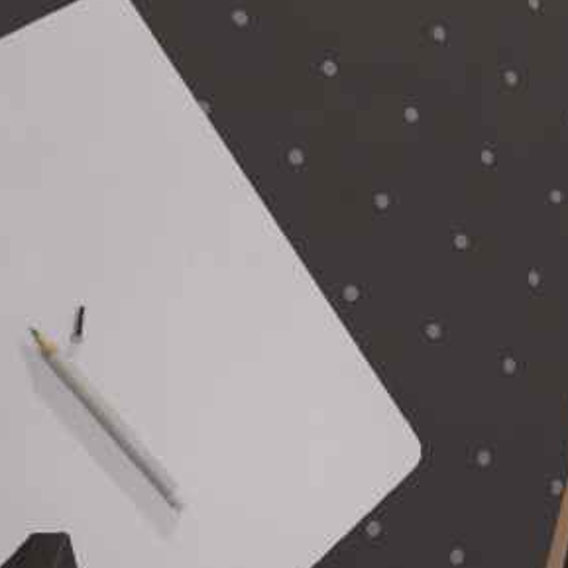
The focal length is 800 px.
**Question:** Is the fingertip distance to the pen shorter than 500 millimeters?
**Answer:** yes

**Question:** Would a 400 millimeters advance of the TCP along its approach vector fall short of the spot at x=297, y=368?
**Answer:** no

**Question:** Is the spot at x=384, y=299 beyond where the jaws end up after a 400 millimeters advance along their pointing direction?
**Answer:** no

